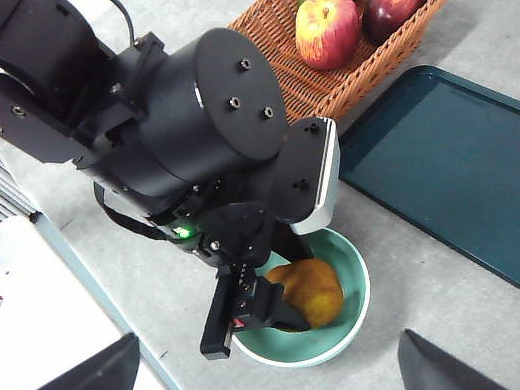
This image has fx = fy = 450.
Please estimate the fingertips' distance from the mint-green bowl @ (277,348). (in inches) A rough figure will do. Around 10 inches to the mint-green bowl @ (277,348).
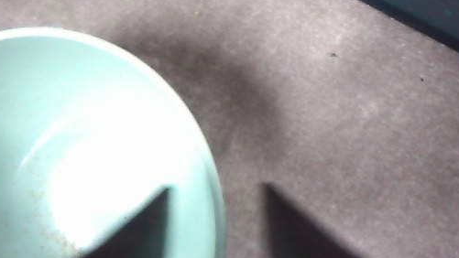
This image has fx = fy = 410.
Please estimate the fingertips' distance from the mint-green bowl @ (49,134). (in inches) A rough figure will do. Around 3 inches to the mint-green bowl @ (49,134).
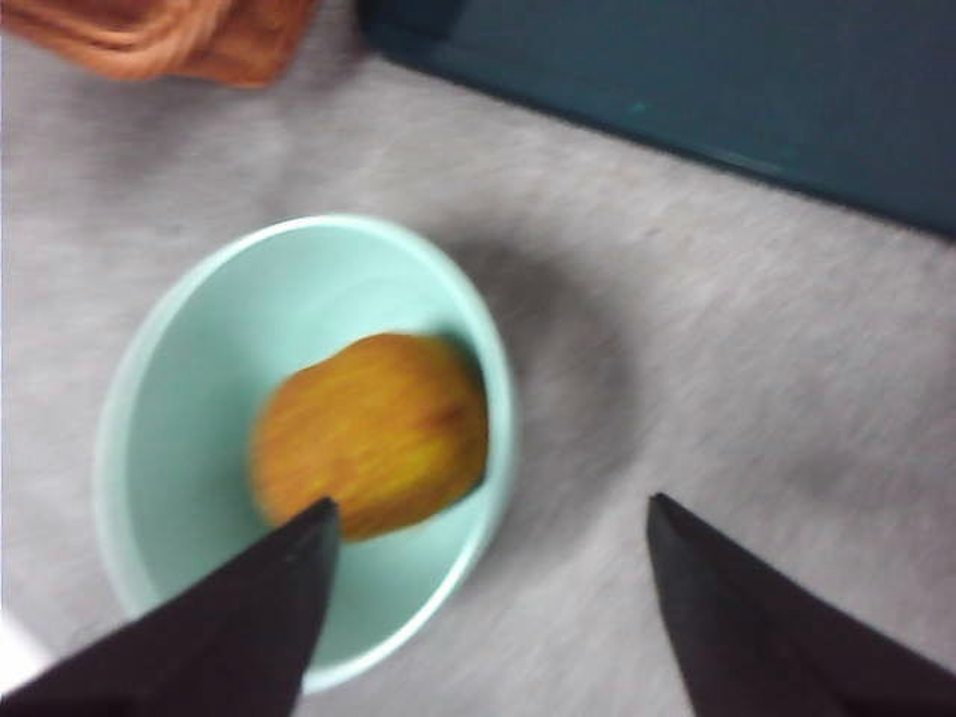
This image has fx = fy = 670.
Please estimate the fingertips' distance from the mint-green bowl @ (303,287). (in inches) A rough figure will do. Around 5 inches to the mint-green bowl @ (303,287).
